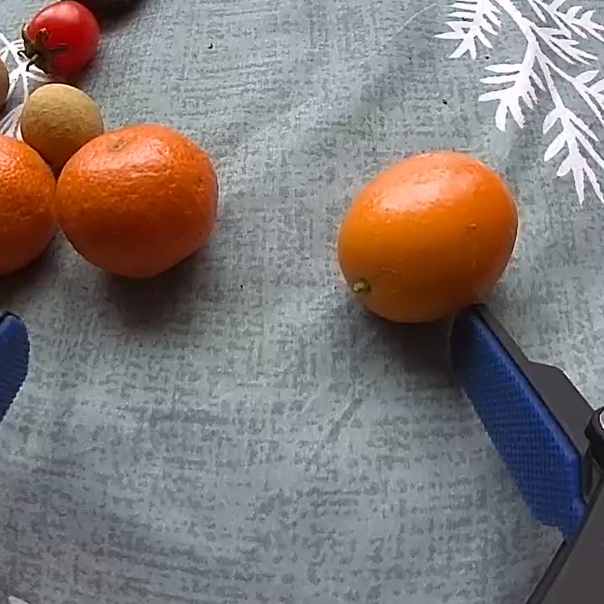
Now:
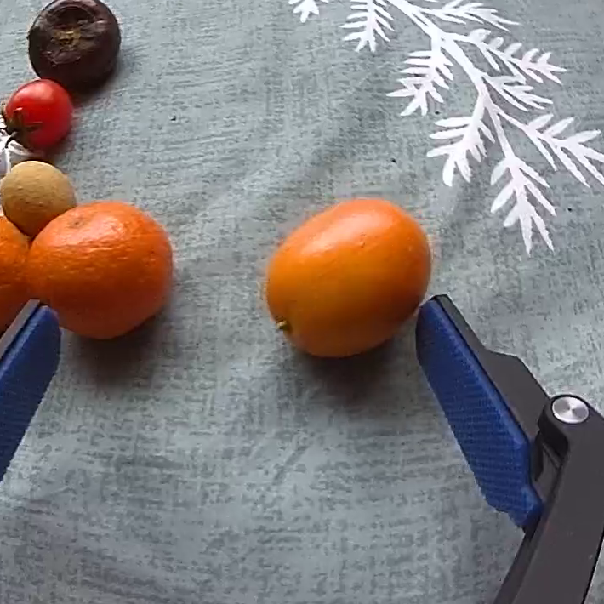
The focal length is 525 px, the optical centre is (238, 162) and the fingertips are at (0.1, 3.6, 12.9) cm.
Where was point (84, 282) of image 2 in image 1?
[125, 210]
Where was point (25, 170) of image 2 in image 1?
[50, 93]
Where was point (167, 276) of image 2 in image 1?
[212, 208]
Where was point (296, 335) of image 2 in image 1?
[374, 298]
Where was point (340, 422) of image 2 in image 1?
[397, 372]
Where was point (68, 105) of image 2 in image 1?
[94, 29]
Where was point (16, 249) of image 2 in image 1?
[39, 177]
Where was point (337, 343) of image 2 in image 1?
[416, 308]
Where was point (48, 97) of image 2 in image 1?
[73, 18]
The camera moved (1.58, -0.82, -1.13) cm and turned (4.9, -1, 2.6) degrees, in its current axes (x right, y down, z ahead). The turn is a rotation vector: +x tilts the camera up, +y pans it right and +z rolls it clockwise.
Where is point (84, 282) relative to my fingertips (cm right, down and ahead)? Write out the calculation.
Match in image 1: (125, 210)
Lens distortion: too large to triangulate
Estimated depth ≈ 12.3 cm
Right of the camera ≈ -3.8 cm
Down from the camera ≈ 2.9 cm
From the fingertips = (right, down, depth) − fingertips = (-3.8, 2.9, 12.3) − (0.1, 3.6, 12.9) = (-3.9, -0.7, -0.6) cm
Is that point where the fingertips would close? maybe
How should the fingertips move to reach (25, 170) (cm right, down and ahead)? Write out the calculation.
Match in image 1: (50, 93)
Lens distortion: too large to triangulate
Estimated depth ≈ 16.2 cm
Right of the camera ≈ -7.0 cm
Down from the camera ≈ 0.3 cm
From the fingertips = (right, down, depth) − fingertips = (-7.0, 0.3, 16.2) − (0.1, 3.6, 12.9) = (-7.1, -3.3, 3.3) cm
Is that point where the fingertips would close? no
